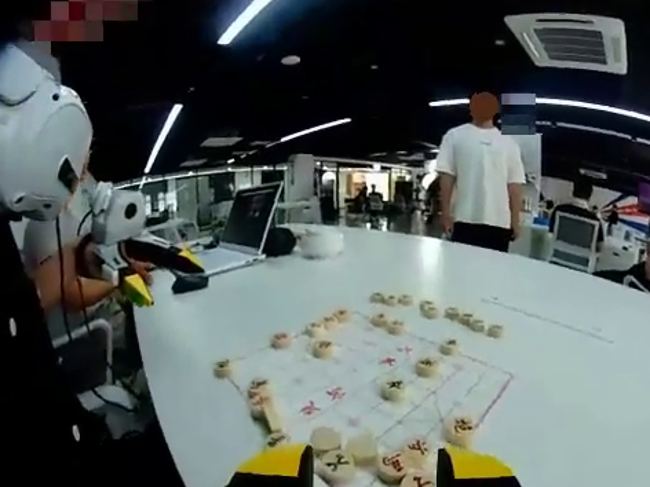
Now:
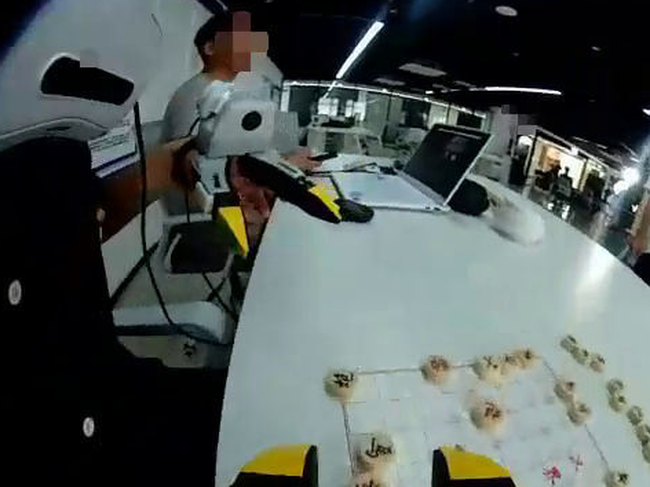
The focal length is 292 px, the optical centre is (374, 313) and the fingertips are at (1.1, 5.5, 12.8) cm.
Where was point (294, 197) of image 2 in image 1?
[170, 263]
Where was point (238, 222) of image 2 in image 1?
[141, 283]
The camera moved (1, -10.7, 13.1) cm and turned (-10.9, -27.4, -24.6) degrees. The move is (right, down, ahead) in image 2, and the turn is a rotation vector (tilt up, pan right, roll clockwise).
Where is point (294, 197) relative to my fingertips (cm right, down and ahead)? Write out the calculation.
Match in image 1: (170, 263)
Lens distortion: too large to triangulate
Depth ~ 29.0 cm
Right of the camera ~ -8.7 cm
Down from the camera ~ -12.7 cm
Offset = (right, down, depth) - fingertips = (-8.7, -12.7, 29.0) - (1.1, 5.5, 12.8) = (-9.8, -18.2, 16.2) cm
Between the fingers? no
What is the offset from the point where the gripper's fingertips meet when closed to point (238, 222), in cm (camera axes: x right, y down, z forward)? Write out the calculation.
Match in image 1: (141, 283)
Lens distortion: too large to triangulate
Depth ~ 20.6 cm
Right of the camera ~ -10.8 cm
Down from the camera ~ -7.3 cm
Offset = (right, down, depth) - fingertips = (-10.8, -7.3, 20.6) - (1.1, 5.5, 12.8) = (-11.9, -12.8, 7.8) cm
Between the fingers? no
